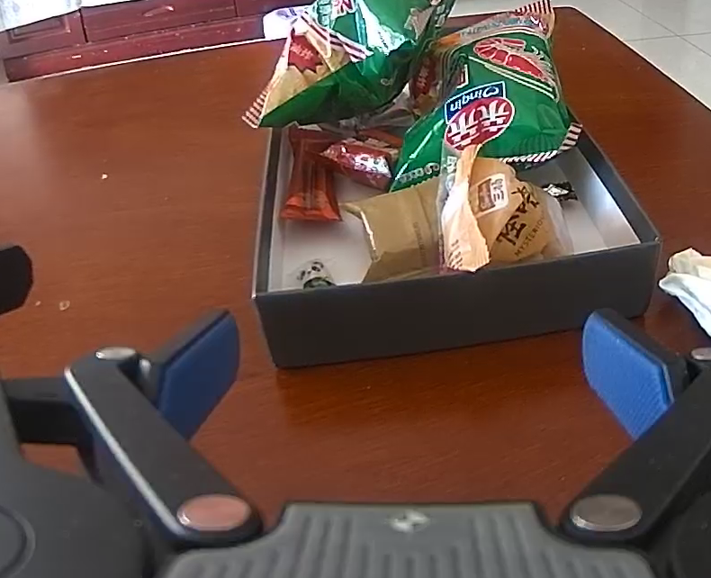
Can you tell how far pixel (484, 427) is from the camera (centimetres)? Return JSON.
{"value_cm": 28.2}

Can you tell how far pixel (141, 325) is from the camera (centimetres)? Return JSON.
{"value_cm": 32.6}

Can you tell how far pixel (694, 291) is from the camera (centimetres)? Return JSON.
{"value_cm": 29.8}

